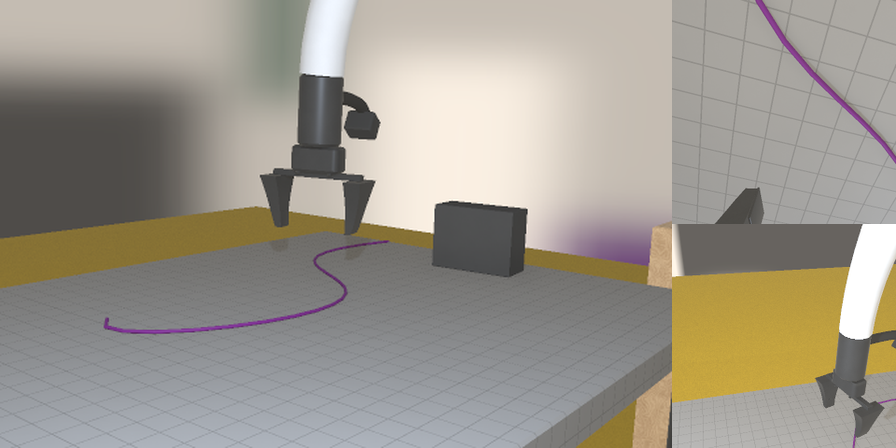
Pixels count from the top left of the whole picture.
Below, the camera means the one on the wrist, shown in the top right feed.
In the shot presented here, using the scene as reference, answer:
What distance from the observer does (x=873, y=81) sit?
14.8 cm

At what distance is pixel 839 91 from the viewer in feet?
0.508

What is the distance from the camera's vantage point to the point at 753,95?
0.547 ft

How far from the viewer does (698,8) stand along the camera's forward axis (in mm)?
145

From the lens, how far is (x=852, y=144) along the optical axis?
0.173 metres
